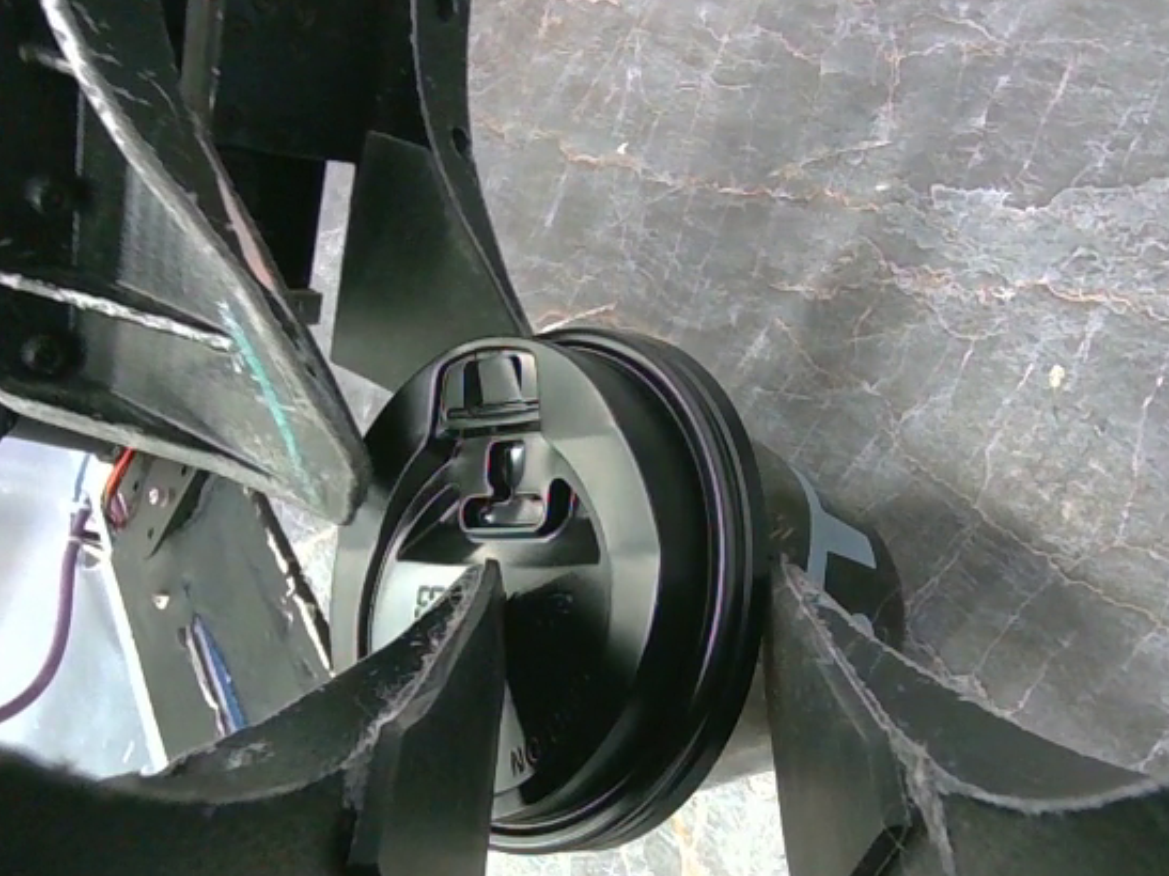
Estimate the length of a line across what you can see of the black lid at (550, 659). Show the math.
True size: about 7.6 cm
Edge pixels: (550, 345), (550, 849)
Apparent size = 849 - 345 = 504 px
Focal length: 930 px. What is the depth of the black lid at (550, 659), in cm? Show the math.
Distance = focal length * true size / apparent size = 930 * 7.6 / 504 = 14.0 cm
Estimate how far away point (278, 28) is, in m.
0.198
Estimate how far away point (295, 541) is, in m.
0.393
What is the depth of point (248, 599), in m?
0.405
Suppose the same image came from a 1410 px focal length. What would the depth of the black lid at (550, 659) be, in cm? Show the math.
Distance = focal length * true size / apparent size = 1410 * 7.6 / 504 = 21.3 cm
